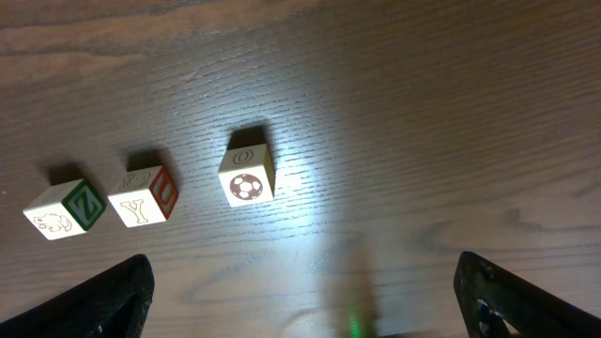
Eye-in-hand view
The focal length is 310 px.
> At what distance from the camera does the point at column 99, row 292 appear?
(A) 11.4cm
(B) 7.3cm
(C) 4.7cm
(B)
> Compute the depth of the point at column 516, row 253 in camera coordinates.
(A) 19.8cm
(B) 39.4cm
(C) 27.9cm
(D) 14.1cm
(C)
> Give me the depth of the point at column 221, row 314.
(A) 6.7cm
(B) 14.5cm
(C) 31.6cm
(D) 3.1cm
(C)
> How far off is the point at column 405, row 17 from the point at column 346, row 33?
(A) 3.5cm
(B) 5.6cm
(A)
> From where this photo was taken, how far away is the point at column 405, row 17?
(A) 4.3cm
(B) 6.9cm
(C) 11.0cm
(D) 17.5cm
(D)
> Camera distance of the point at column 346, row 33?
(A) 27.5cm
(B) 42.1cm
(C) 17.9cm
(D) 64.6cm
(C)
